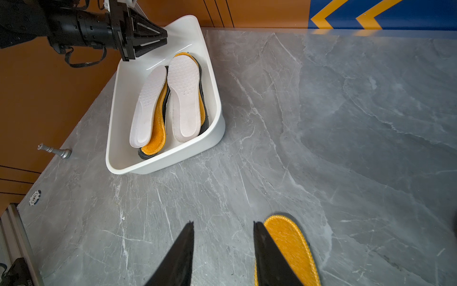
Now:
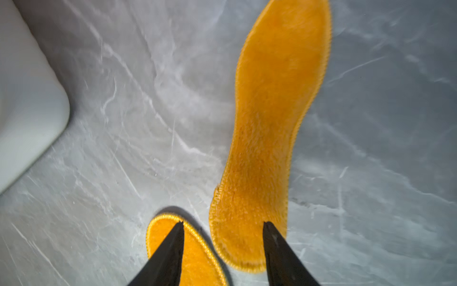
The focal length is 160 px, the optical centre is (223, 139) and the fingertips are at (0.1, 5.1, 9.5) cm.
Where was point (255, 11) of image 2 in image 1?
[363, 114]
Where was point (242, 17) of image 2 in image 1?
[353, 115]
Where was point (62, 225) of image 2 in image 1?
[188, 202]
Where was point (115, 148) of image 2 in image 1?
[241, 166]
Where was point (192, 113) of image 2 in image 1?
[303, 162]
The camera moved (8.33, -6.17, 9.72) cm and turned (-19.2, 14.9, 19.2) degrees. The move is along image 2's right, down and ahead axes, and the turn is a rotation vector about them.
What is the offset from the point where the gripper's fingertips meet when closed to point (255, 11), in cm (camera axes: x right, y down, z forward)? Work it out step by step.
Match in image 1: (363, 114)
Lens distortion: small
Corrected for the turn = (363, 114) rotated by (19.2, -14.9, -19.2) degrees = (294, 25)
Shift in x = 294 - 255 = 39 px
Pixels from centre = 294 - 223 = 71 px
Depth = (focal length * move right - pixels from centre * move ahead) / shift = (160 * 8.33 - 71 * 9.72) / 39 = (1332.8 - 690.12) / 39 = 642.68 / 39 = 16.5 cm
Right of the camera ~ 3.3 cm
Down from the camera ~ -12.3 cm
From the fingertips = (right, down, depth) - fingertips = (3.3, -12.3, 16.5) - (0.1, 5.1, 9.5) = (3.2, -17.4, 7.0) cm
If I closed now, would that point be between the fingertips? no
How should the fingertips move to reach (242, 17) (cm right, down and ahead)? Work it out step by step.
Match in image 1: (353, 115)
Lens distortion: small
Corrected for the turn = (353, 115) rotated by (19.2, -14.9, -19.2) degrees = (286, 28)
Shift in x = 286 - 242 = 44 px
Pixels from centre = 286 - 223 = 63 px
Depth = (focal length * move right - pixels from centre * move ahead) / shift = (160 * 8.33 - 63 * 9.72) / 44 = (1332.8 - 612.36) / 44 = 720.44 / 44 = 16.4 cm
Right of the camera ~ 1.9 cm
Down from the camera ~ -11.7 cm
From the fingertips = (right, down, depth) - fingertips = (1.9, -11.7, 16.4) - (0.1, 5.1, 9.5) = (1.8, -16.8, 6.9) cm
If I closed now, would that point be between the fingertips? no
